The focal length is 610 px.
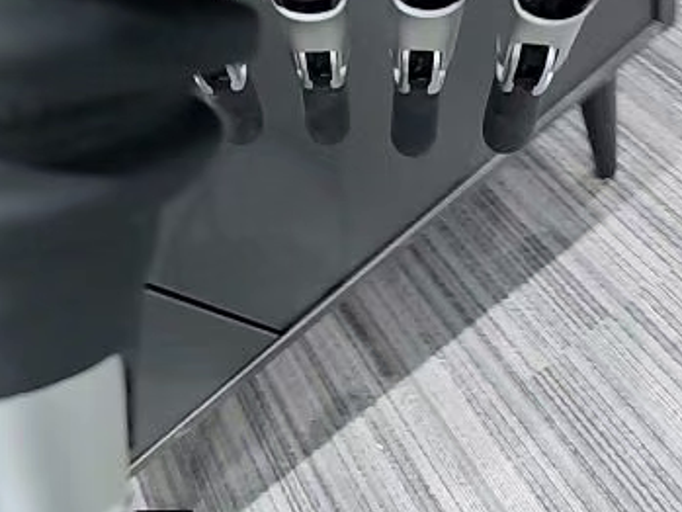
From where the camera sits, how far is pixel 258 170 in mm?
355

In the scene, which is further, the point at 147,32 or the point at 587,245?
the point at 587,245

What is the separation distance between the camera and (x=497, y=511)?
59.2cm

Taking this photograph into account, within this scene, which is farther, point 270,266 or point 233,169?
point 270,266

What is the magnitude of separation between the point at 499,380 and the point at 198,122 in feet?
2.006

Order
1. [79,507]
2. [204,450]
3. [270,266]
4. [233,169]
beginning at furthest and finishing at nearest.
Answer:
1. [204,450]
2. [270,266]
3. [233,169]
4. [79,507]

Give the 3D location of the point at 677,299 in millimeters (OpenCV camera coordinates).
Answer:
(326, 43, 590)

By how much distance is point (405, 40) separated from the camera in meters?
0.152

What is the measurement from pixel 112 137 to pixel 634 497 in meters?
0.610

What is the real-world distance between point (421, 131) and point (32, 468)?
0.498ft

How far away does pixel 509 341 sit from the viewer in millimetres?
646

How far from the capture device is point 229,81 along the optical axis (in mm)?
149

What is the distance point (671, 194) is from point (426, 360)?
1.005 feet

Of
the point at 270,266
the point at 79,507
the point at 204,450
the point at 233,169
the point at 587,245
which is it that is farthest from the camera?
the point at 204,450

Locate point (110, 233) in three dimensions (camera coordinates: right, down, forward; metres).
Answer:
(-0.023, -0.002, 0.065)

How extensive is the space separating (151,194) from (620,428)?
60.2 cm

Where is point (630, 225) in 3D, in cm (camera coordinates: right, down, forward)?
(29.9, -3.1, 63.4)

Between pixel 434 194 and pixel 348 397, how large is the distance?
0.323 meters

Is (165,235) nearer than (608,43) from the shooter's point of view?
Yes

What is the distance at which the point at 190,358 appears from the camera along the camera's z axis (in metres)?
0.450

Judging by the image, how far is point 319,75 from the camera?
164 millimetres

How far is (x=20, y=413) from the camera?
67mm

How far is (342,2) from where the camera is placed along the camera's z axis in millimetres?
143
